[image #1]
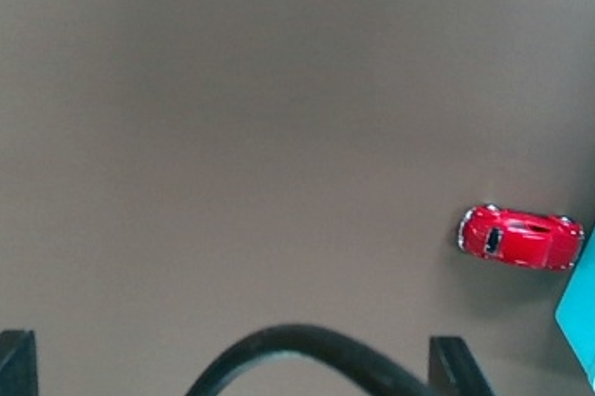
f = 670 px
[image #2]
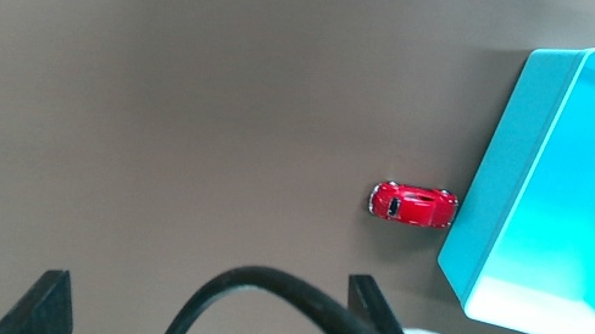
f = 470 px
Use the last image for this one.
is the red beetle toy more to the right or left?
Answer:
Right.
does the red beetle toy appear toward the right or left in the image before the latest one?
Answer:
Right.
